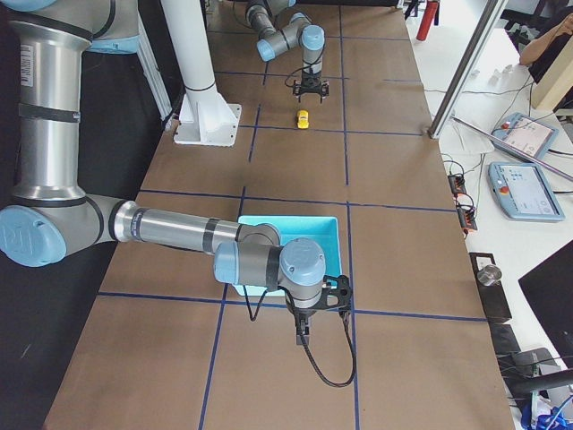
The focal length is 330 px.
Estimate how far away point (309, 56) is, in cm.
119.9
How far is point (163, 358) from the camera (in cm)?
93.1
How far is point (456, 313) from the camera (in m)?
1.004
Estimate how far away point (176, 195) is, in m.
1.262
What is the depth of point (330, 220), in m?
1.100
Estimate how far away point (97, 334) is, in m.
0.969
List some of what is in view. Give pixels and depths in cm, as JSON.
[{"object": "aluminium frame post", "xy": [479, 40], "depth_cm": 108.9}, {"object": "black box with metal cylinder", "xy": [488, 273], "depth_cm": 108.8}, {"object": "black monitor", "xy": [547, 290], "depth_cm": 90.9}, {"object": "red fire extinguisher", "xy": [425, 24], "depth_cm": 204.4}]
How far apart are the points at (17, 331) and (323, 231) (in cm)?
90.2
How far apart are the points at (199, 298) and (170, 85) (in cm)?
85.8
